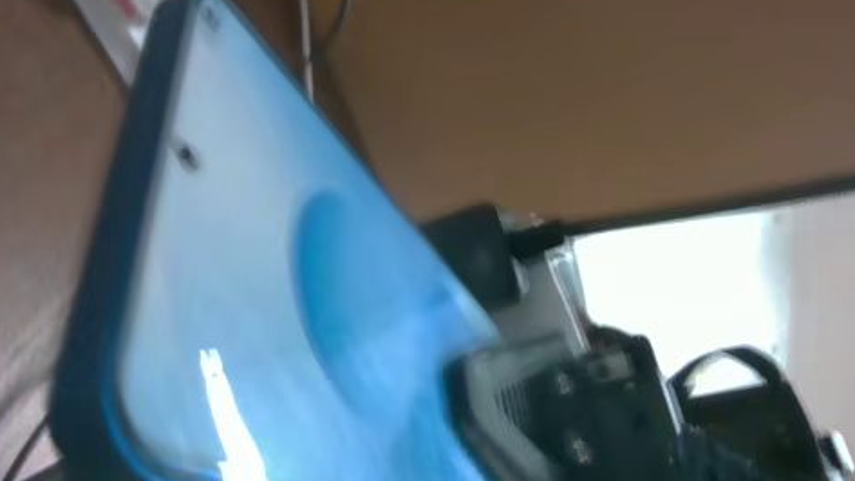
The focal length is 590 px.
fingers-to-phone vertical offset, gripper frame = Up 28 mm
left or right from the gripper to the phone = Left
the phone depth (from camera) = 80 mm
